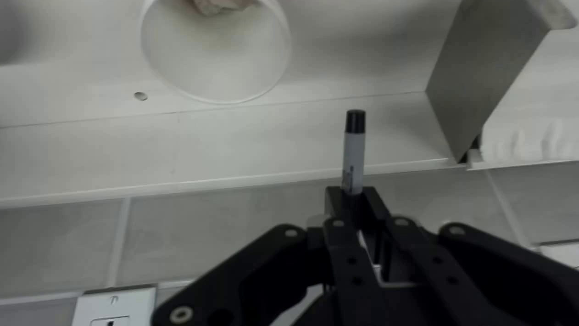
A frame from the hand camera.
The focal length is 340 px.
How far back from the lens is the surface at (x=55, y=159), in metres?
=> 0.398 m
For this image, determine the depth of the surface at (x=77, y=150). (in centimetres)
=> 40.4 cm
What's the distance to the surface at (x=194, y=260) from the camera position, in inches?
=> 13.5 in
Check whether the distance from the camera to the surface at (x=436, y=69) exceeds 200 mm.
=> Yes
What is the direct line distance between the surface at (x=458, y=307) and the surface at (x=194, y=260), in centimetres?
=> 30.5 cm
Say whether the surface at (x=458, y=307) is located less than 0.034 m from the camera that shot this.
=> No
